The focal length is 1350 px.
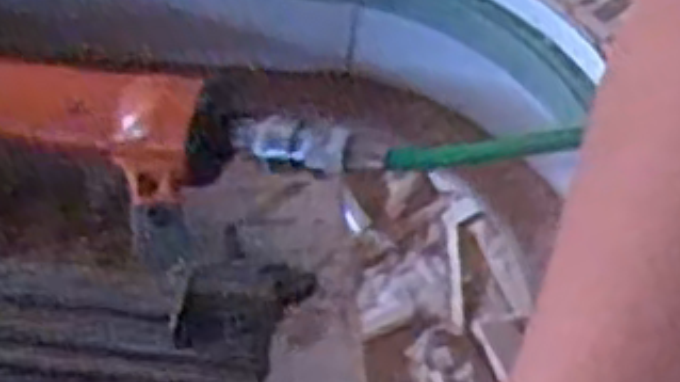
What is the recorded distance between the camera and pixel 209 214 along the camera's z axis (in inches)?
20.69

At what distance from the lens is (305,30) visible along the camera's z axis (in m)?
0.609

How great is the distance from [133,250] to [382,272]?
3.197ft

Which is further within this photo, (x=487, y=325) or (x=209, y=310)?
(x=487, y=325)

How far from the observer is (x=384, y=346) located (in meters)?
1.393

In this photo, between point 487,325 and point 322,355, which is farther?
point 487,325

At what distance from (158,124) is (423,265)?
95.7cm

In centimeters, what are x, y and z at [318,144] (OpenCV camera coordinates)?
(-0.8, -1.8, 52.8)

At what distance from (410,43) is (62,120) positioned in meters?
0.157

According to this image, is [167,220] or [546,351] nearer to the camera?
[546,351]

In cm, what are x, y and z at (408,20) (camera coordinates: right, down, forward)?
(3.0, -7.4, 58.3)

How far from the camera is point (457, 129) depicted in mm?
639

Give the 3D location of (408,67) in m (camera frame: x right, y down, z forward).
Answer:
(0.031, -0.057, 0.616)

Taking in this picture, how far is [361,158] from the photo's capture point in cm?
53.7

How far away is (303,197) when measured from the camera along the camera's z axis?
0.598m

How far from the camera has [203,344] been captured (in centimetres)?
50.4

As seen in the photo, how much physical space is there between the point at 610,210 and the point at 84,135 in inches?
11.52

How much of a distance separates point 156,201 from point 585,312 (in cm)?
25.7

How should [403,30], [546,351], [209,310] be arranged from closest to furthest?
[546,351] → [209,310] → [403,30]

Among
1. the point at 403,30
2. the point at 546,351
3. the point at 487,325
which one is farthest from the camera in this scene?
the point at 487,325

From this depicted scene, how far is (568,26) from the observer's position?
543mm

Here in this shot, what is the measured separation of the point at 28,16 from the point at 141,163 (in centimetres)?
13.3

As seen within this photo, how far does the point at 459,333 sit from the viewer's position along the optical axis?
57.35 inches
